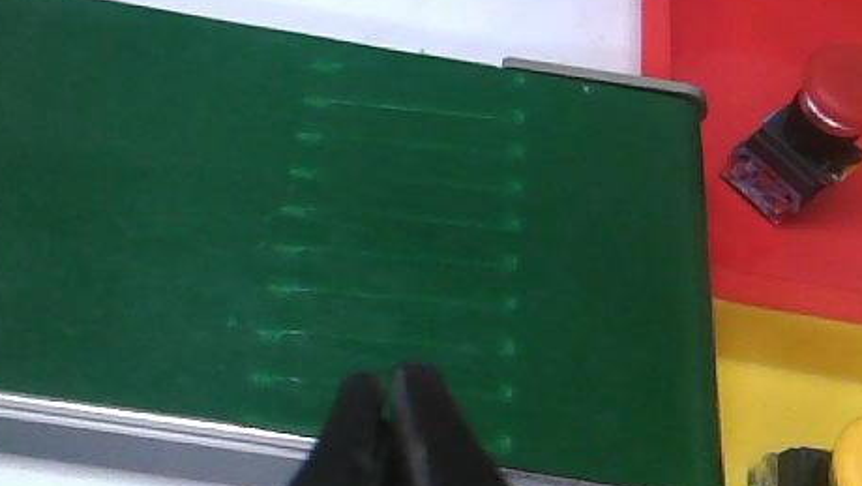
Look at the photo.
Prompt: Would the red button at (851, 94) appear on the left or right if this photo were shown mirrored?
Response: left

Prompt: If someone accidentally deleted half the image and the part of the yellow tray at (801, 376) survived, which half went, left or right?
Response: left

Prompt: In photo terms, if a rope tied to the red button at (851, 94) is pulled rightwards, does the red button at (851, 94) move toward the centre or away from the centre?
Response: away from the centre

